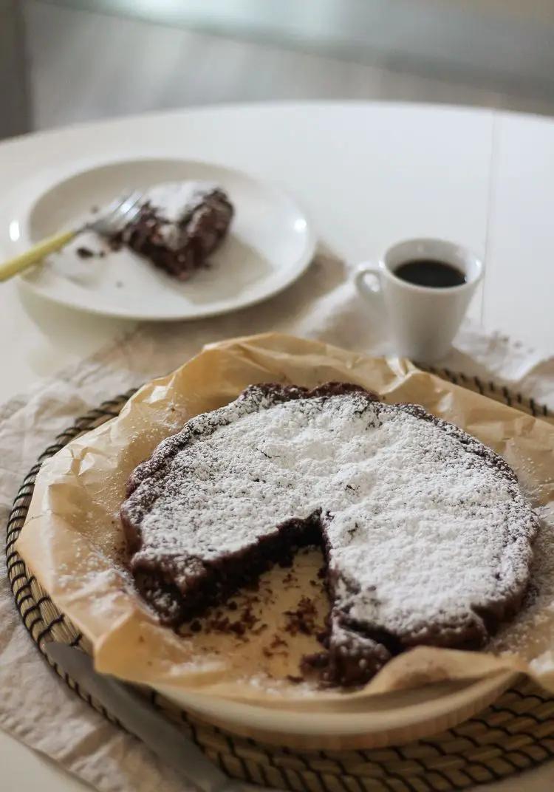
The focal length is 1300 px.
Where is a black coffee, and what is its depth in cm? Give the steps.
Pixel: (430, 273)
Edges: (395, 270), (464, 277)
Span in pixels = √((464 − 395)² + (277 − 270)²) = 69 px
Real span ≈ 4.7 cm
Distance from the camera = focal length × real span ÷ span in pixels = 1300 × 4.7 ÷ 69 = 88.6 cm
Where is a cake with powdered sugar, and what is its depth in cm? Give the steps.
Pixel: (343, 501)
Edges: (131, 485), (529, 551)
Span in pixels = √((529 − 131)² + (551 − 485)²) = 403 px
Real span ≈ 21.5 cm
Distance from the camera = focal length × real span ÷ span in pixels = 1300 × 21.5 ÷ 403 = 69.4 cm
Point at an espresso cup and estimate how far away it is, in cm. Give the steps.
Pixel: (422, 303)
Edges: (417, 239), (427, 361)
Span in pixels = √((427 − 417)² + (361 − 239)²) = 122 px
Real span ≈ 8.1 cm
Distance from the camera = focal length × real span ÷ span in pixels = 1300 × 8.1 ÷ 122 = 86.3 cm
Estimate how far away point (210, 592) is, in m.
0.675
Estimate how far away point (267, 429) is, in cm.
73.7
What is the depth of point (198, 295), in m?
0.923
